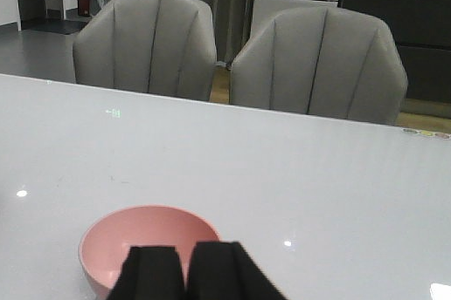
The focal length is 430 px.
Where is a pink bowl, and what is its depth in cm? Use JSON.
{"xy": [137, 225], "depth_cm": 44.5}
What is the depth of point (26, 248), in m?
0.48
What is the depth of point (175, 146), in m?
0.73
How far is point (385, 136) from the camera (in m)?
0.80
